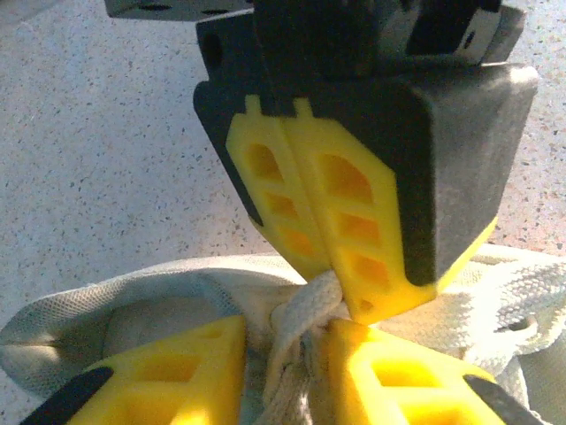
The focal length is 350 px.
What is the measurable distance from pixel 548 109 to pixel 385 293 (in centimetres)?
17.1

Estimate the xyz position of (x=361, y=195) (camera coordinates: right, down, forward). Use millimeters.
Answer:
(14, -3, 61)

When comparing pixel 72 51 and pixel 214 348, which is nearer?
pixel 214 348

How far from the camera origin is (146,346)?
7.3 cm

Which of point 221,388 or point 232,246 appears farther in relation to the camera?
point 232,246

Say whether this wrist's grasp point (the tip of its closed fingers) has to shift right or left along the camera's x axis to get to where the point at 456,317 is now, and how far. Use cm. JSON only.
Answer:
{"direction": "right", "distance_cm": 4.9}

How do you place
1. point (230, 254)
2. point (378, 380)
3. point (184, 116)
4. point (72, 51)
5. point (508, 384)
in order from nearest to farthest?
point (378, 380), point (508, 384), point (230, 254), point (184, 116), point (72, 51)

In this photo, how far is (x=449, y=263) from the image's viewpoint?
0.062m

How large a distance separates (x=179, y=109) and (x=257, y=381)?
209 millimetres

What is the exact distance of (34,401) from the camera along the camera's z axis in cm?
20.7

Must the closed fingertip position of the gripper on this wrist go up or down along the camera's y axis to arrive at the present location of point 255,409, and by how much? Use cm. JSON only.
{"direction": "down", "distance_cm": 1.9}

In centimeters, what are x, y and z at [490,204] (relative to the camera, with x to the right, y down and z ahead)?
(4.2, -0.2, 6.9)

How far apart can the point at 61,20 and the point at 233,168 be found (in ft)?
1.207

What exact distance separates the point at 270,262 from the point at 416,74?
0.100 m

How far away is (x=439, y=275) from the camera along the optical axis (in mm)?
60

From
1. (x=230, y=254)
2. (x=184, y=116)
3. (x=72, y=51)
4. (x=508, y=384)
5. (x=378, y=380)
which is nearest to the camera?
(x=378, y=380)

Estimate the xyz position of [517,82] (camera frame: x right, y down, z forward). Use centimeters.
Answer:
(4.2, -2.3, 6.2)

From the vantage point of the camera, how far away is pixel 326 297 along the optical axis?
0.081 m

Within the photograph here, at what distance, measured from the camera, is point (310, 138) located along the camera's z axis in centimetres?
5.6

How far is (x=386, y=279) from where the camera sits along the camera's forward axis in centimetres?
7.4

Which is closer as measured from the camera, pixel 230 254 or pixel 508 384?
pixel 508 384

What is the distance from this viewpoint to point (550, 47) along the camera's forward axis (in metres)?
0.186

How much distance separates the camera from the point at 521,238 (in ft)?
0.529

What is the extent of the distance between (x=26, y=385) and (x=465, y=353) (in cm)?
13.8

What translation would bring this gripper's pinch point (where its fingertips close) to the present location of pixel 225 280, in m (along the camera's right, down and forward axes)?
(-0.019, -0.013, 0.015)

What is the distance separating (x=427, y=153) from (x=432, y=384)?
0.148 ft

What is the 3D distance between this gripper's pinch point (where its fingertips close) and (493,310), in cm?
6.3
